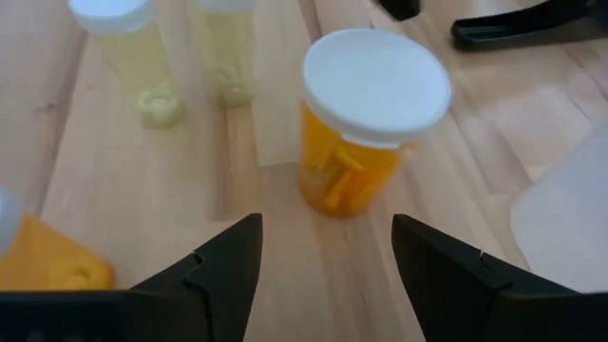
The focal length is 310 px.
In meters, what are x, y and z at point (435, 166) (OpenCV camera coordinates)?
(0.068, -0.003, 0.157)

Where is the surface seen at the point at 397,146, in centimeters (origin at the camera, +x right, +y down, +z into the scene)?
(2.7, -0.7, 8.8)

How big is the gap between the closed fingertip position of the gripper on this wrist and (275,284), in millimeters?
35

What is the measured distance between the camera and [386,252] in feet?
0.432

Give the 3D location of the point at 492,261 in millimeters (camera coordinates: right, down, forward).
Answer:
(44, 20, 70)

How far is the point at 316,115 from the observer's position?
89mm

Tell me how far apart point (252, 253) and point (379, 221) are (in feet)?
0.229

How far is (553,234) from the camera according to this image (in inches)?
5.61

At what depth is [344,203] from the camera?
0.123 meters

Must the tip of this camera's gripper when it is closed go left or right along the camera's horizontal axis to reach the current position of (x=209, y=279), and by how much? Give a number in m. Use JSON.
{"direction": "left", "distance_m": 0.029}

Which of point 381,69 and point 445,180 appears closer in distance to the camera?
point 381,69

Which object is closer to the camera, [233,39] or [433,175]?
[233,39]

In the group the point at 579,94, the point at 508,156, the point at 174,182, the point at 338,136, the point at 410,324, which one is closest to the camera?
the point at 338,136

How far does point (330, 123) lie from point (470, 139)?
0.119 m

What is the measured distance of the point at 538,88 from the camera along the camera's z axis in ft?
0.646

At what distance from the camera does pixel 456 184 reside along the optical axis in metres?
0.153

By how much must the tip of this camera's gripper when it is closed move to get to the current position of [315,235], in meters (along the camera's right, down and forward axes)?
(-0.005, 0.008, 0.024)

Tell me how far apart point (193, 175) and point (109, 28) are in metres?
0.065

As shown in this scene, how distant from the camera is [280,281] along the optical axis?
0.121 meters

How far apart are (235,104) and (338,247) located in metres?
0.092

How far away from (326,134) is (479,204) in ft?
0.330

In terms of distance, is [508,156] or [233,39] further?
[508,156]

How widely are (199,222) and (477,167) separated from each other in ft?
0.458

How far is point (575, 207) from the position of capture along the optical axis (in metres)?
0.151

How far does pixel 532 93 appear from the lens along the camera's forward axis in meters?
0.194

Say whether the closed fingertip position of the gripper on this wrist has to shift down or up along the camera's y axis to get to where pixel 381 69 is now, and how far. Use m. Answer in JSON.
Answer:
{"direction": "up", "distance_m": 0.050}

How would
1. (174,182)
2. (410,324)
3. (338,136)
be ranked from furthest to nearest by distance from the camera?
(174,182) → (410,324) → (338,136)
